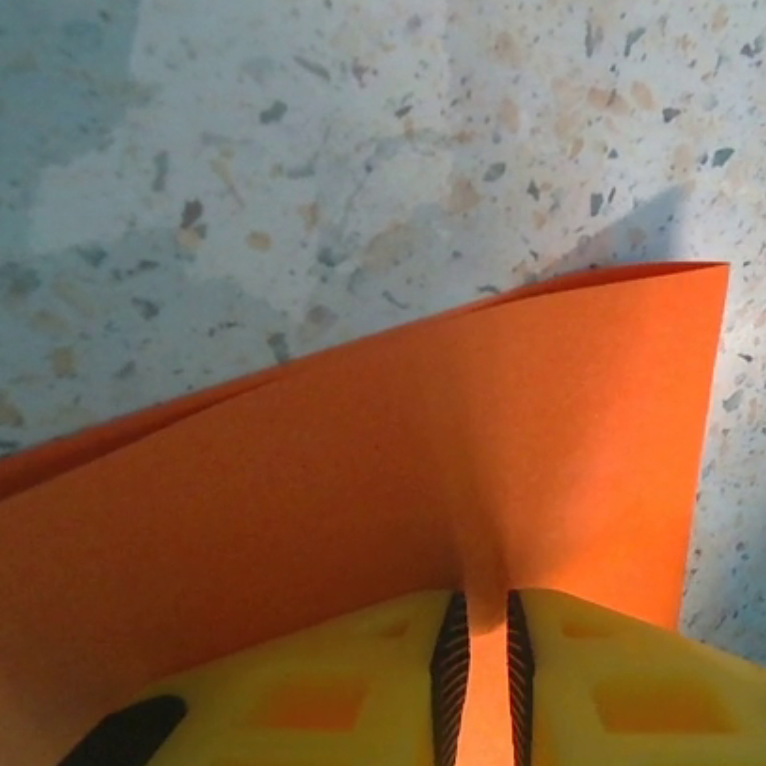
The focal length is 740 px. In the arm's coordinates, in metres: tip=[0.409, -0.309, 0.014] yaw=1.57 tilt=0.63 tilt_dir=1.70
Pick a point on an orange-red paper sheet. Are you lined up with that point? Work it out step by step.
Orange-red paper sheet: pixel (499, 445)
Spot straight below the gripper: (478, 615)
Error right in the image ≈ 0.003 m
Error up in the image ≈ 0.025 m
Image right, in the arm's axes = (cos(yaw), sin(yaw)) = (cos(1.57), sin(1.57)) = (0.001, 1.000)
Image up, in the arm's axes = (-sin(yaw), cos(yaw)) = (-1.000, 0.001)
Move = error right · image right + error up · image up = 0.003 · (0.001, 1.000) + 0.025 · (-1.000, 0.001) = (-0.025, 0.003) m
New position = tip + move = (0.409, -0.309) + (-0.025, 0.003) = (0.384, -0.306) m
Length of the move = √((-0.025)² + 0.003²) = 0.025 m
Lined up (within 0.02 m)? 0.025 ≥ 0.02, so no
